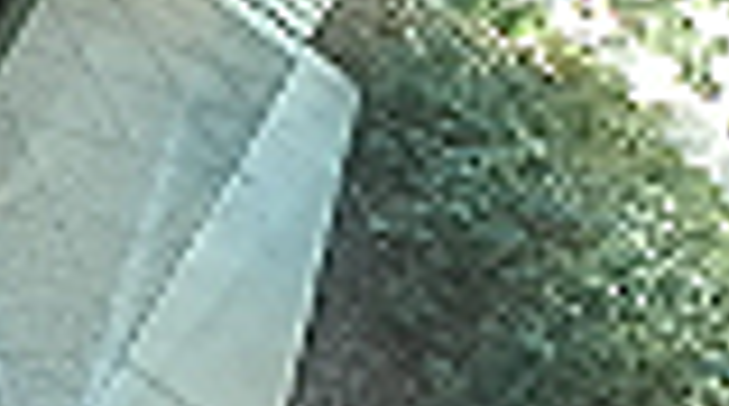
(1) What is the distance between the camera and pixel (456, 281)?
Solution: about 476 mm
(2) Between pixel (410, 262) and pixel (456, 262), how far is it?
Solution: about 26 mm
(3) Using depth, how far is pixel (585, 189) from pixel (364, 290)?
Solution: about 143 mm
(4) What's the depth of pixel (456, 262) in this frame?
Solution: about 471 mm
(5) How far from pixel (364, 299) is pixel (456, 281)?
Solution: about 62 mm
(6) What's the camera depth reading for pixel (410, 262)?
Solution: about 478 mm
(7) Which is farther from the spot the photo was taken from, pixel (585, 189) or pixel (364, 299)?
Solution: pixel (364, 299)
